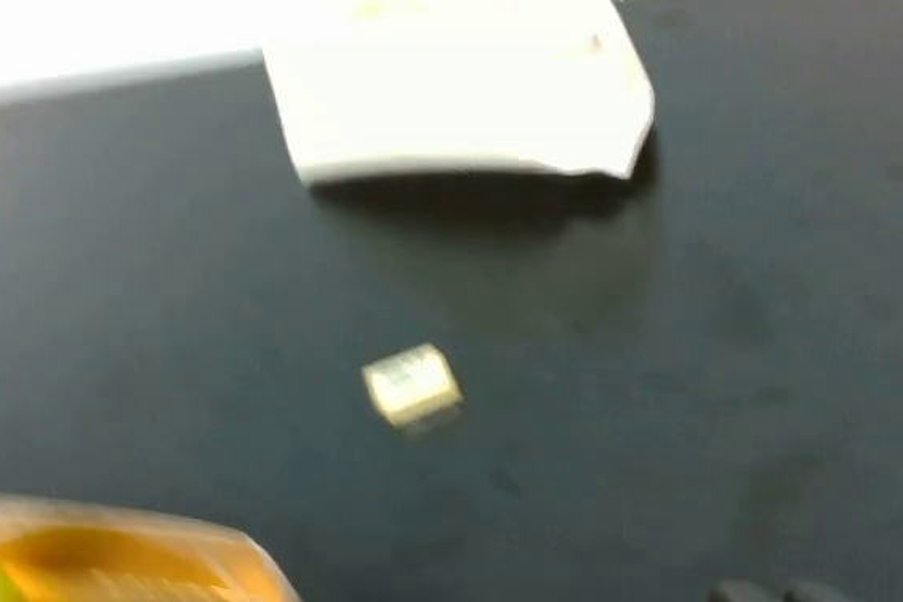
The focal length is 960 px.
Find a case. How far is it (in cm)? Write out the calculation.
Location: (458, 92)
Opposite edges: (271, 88), (649, 83)
Size in pixels = √((649 − 271)² + (88 − 83)²) = 378 px
Actual size ≈ 21.2 cm
Distance = focal length × actual size ÷ size in pixels = 960 × 21.2 ÷ 378 = 53.8 cm
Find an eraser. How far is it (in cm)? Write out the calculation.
Location: (410, 388)
Opposite edges: (371, 401), (449, 370)
Size in pixels = √((449 − 371)² + (401 − 370)²) = 84 px
Actual size ≈ 3.8 cm
Distance = focal length × actual size ÷ size in pixels = 960 × 3.8 ÷ 84 = 43.4 cm
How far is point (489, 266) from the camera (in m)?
0.468
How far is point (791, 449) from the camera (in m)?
0.373
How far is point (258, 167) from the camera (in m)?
0.558
